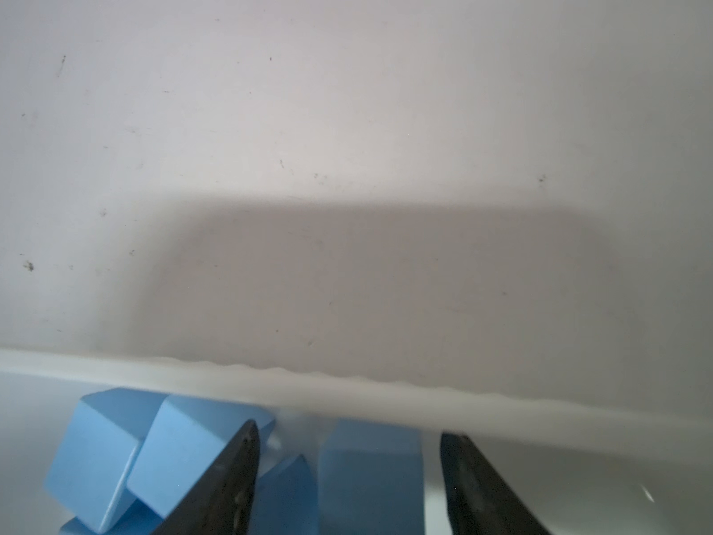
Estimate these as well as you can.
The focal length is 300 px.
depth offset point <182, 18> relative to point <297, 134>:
21 mm
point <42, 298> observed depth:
148 mm
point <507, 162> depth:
122 mm
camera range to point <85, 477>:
99 mm
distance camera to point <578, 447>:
104 mm
